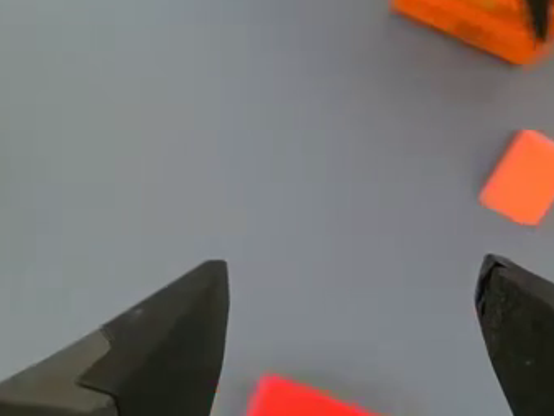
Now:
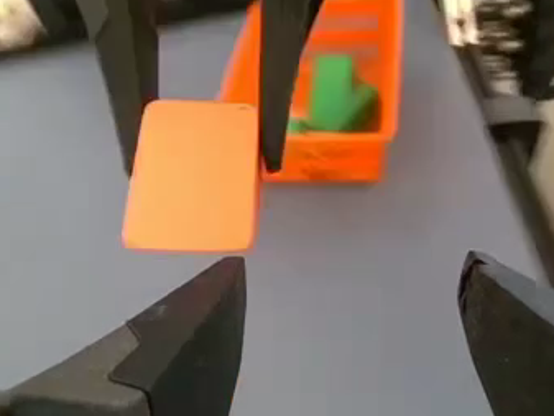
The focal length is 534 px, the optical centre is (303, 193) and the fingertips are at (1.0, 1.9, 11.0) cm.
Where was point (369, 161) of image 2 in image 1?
[524, 40]
